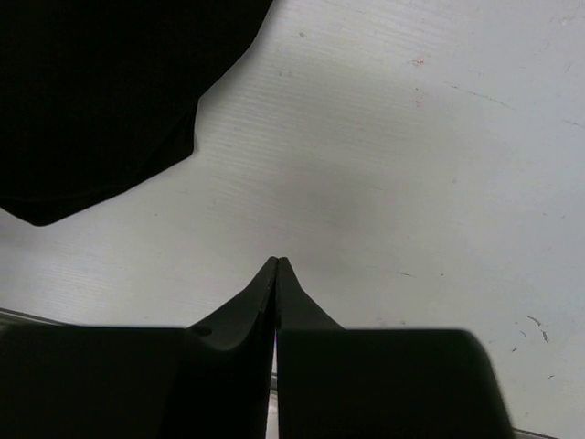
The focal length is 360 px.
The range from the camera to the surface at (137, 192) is 25.6 centimetres.
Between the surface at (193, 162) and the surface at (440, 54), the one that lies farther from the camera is the surface at (193, 162).
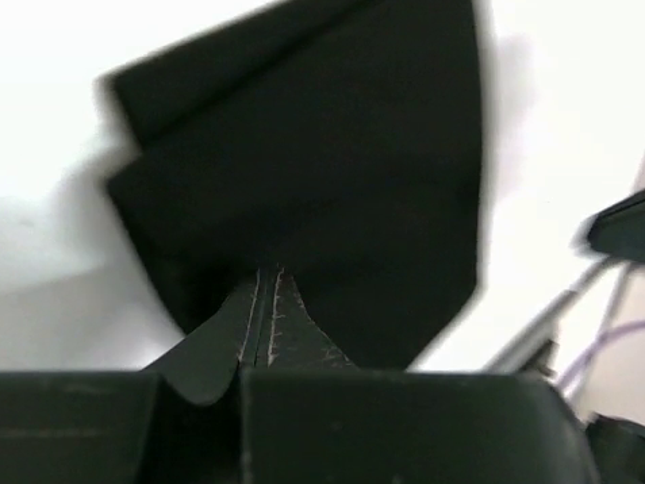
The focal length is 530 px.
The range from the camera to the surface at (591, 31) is 35.3 centimetres.
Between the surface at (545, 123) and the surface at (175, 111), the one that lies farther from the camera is the surface at (545, 123).
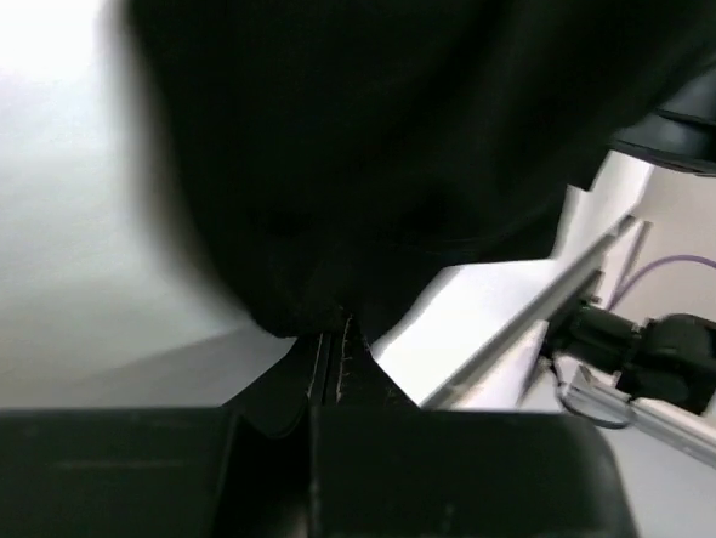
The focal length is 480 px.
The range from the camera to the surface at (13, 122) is 7.5 centimetres.
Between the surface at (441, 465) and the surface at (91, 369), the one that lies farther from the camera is the surface at (91, 369).
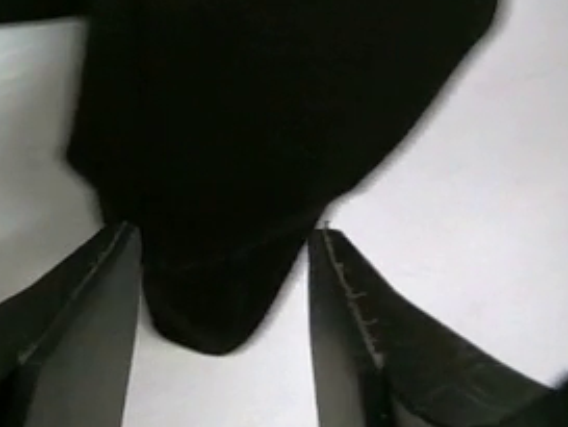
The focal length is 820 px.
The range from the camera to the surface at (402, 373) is 8.3 centimetres.
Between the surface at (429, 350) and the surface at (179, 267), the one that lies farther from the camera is the surface at (179, 267).
